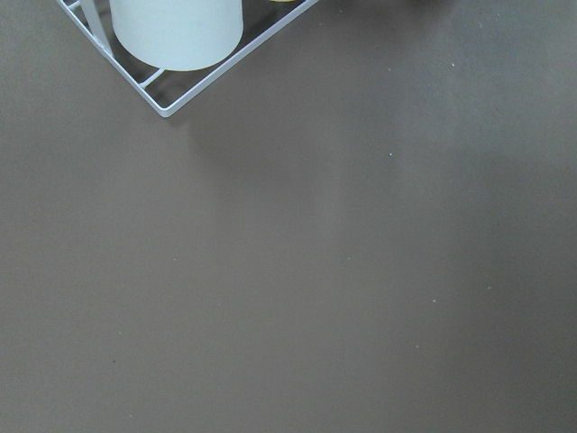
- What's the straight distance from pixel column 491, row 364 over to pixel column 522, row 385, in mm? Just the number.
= 34
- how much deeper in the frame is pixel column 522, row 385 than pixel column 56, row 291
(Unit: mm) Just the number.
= 67
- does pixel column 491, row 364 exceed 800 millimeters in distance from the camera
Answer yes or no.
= no
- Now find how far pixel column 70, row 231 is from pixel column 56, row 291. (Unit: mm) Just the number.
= 43
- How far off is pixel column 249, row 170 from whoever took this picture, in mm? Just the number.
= 333
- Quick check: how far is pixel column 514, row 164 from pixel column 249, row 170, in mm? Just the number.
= 247
